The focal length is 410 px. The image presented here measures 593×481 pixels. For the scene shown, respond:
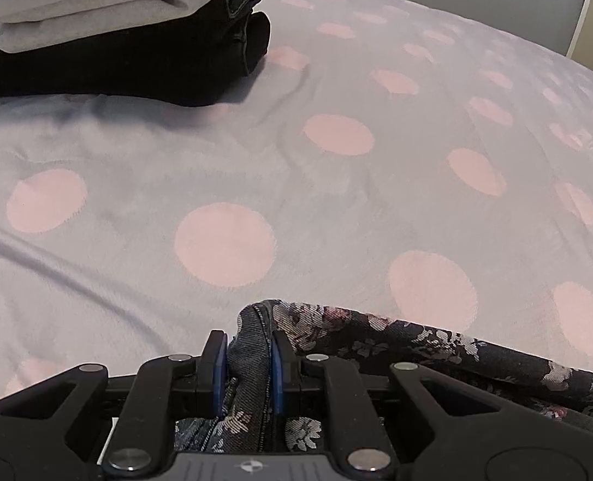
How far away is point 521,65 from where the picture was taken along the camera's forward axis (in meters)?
0.734

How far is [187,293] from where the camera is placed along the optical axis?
0.241 m

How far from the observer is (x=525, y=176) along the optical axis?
41.2 centimetres

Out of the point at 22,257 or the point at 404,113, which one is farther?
the point at 404,113

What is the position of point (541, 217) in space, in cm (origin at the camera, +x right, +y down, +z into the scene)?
(25.7, -2.3, 36.7)

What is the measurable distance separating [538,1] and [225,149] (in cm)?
199.2

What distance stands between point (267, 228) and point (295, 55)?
333 mm

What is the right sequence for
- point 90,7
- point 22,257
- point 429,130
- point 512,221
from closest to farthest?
point 22,257 < point 90,7 < point 512,221 < point 429,130

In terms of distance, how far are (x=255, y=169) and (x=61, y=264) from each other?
0.172 meters

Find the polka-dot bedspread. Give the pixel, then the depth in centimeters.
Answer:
[227, 185], 31.3 centimeters

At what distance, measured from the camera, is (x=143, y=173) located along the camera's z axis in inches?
12.11

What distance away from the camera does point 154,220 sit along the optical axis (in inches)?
10.88

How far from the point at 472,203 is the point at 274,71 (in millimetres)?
279

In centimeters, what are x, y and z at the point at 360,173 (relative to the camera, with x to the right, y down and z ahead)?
(5.7, -5.9, 35.2)

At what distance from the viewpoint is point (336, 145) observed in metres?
0.376

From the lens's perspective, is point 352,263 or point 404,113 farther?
point 404,113

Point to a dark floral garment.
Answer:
(494, 371)

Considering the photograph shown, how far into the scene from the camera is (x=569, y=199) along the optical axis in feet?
1.317

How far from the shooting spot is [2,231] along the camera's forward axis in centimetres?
24.1
